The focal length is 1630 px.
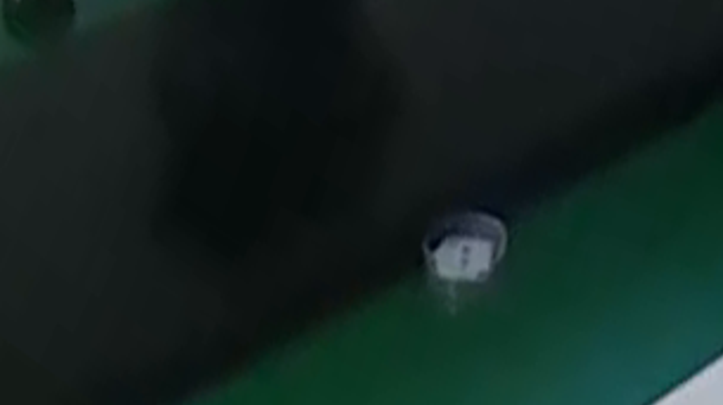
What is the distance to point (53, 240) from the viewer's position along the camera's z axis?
0.829m

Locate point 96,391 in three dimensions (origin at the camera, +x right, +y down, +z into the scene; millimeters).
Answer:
(-140, 100, 854)

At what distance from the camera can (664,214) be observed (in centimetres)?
62.1

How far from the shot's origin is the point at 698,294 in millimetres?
668

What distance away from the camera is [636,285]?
2.174 feet

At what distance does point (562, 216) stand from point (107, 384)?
0.329 meters

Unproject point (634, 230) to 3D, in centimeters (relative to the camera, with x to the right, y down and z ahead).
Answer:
(10.5, 1.1, 62.8)

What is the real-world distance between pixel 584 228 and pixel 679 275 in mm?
51

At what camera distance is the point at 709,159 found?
0.582 m

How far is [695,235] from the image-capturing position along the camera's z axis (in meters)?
0.632

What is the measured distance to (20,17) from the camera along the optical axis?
68.7 centimetres

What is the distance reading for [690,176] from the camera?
59.2cm

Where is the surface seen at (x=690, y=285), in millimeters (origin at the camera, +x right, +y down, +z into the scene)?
(132, 33, 660)

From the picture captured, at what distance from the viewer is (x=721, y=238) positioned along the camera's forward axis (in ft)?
2.096
